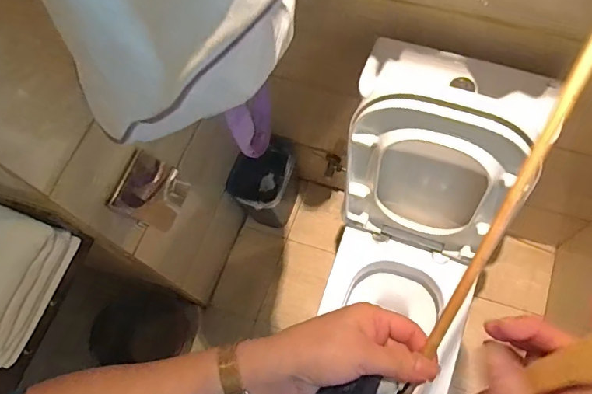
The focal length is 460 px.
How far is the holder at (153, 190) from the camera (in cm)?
93.2
